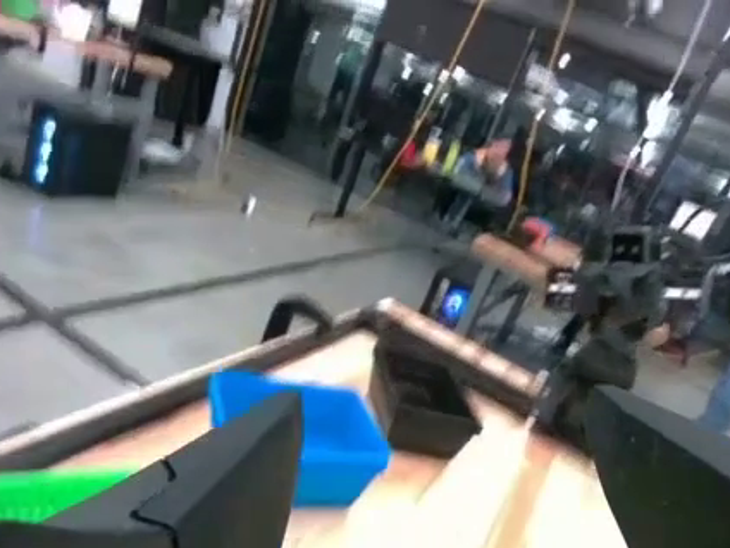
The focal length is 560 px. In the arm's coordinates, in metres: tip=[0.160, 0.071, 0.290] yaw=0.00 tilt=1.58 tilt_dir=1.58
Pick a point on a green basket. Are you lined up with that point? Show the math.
Green basket: at (14, 497)
Spot straight below the gripper: below the image
Offset right in the image ≈ -0.170 m
Offset up in the image ≈ 0.192 m
Image right, in the arm's axes = (cos(yaw), sin(yaw)) = (cos(0.00), sin(0.00)) = (1.000, 0.000)
Image up, in the arm's axes = (-sin(yaw), cos(yaw)) = (0.000, 1.000)
Move = offset right · image right + offset up · image up = -0.170 · (1.000, 0.000) + 0.192 · (0.000, 1.000) = (-0.170, 0.192) m
Target = tip + move = (0.160, 0.071) + (-0.170, 0.192) = (-0.010, 0.263) m
Length of the move = √((-0.170)² + 0.192²) = 0.256 m
Lined up (within 0.02 m)? 0.256 ≥ 0.02, so no
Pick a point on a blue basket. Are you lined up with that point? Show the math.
Blue basket: at (336, 481)
Spot straight below the gripper: below the image
Offset right in the image ≈ 0.034 m
Offset up in the image ≈ 0.323 m
Image right, in the arm's axes = (cos(yaw), sin(yaw)) = (cos(0.00), sin(0.00)) = (1.000, 0.000)
Image up, in the arm's axes = (-sin(yaw), cos(yaw)) = (0.000, 1.000)
Move = offset right · image right + offset up · image up = 0.034 · (1.000, 0.000) + 0.323 · (0.000, 1.000) = (0.034, 0.323) m
Target = tip + move = (0.160, 0.071) + (0.034, 0.323) = (0.194, 0.394) m
Length of the move = √(0.034² + 0.323²) = 0.325 m
Lined up (within 0.02 m)? 0.325 ≥ 0.02, so no
